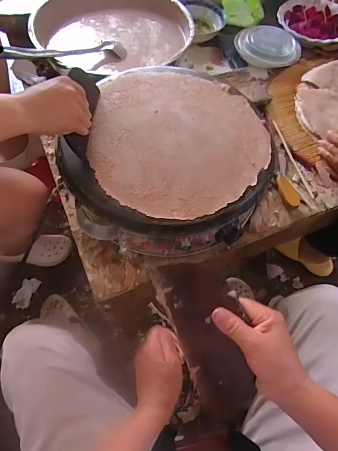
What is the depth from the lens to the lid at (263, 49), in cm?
90.8
